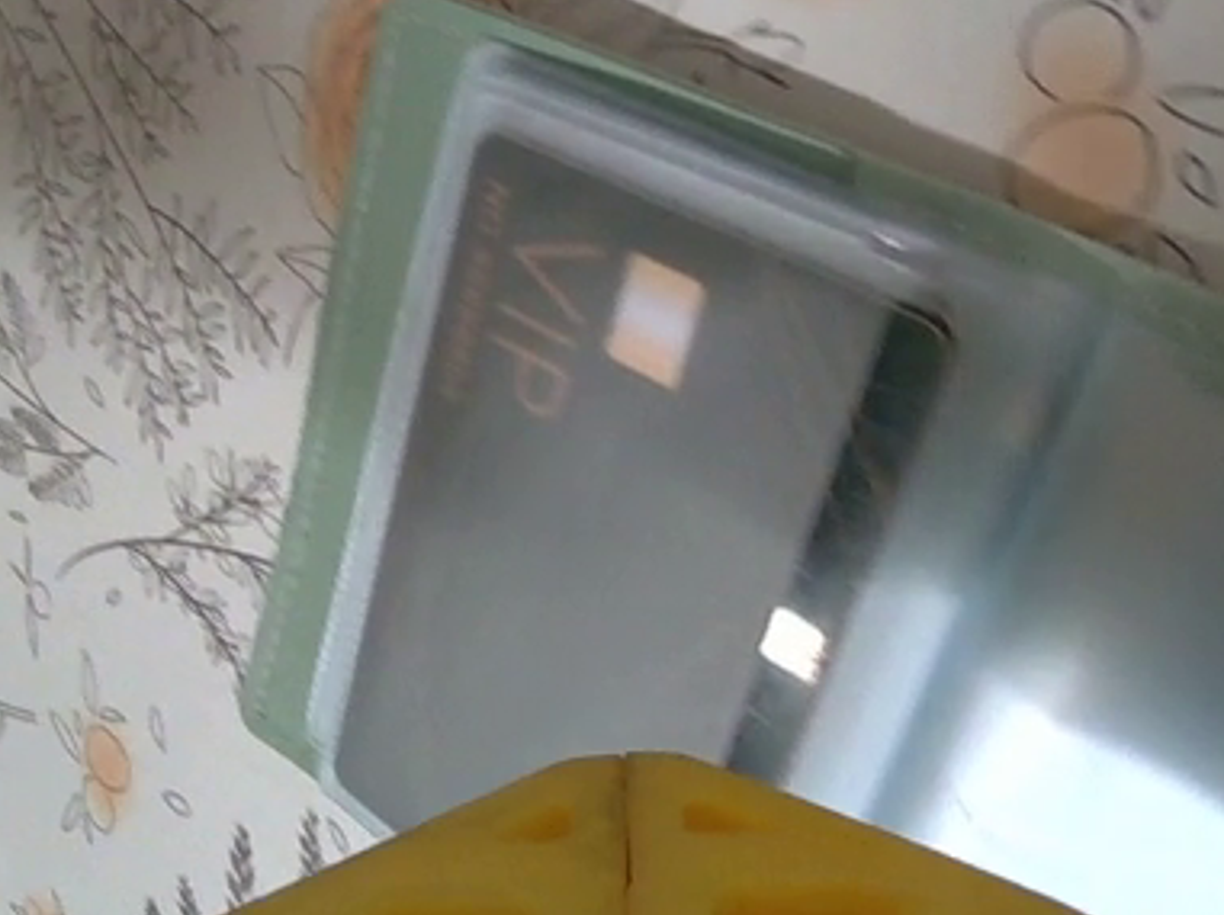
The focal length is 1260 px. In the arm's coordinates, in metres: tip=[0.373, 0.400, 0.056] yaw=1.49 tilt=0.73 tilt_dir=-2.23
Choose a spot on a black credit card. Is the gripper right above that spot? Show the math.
Black credit card: at (669, 418)
Spot straight below the gripper: (854, 673)
Gap right in the image ≈ -0.020 m
Gap up in the image ≈ 0.023 m
Image right, in the arm's axes = (cos(yaw), sin(yaw)) = (cos(1.49), sin(1.49)) = (0.081, 0.997)
Image up, in the arm's axes = (-sin(yaw), cos(yaw)) = (-0.997, 0.081)
Move = gap right × image right + gap up × image up = -0.020 × (0.081, 0.997) + 0.023 × (-0.997, 0.081) = (-0.025, -0.018) m
New position = tip + move = (0.373, 0.400) + (-0.025, -0.018) = (0.348, 0.382) m
Length of the move = √((-0.025)² + (-0.018)²) = 0.031 m
Lined up (within 0.02 m)? 0.031 ≥ 0.02, so no
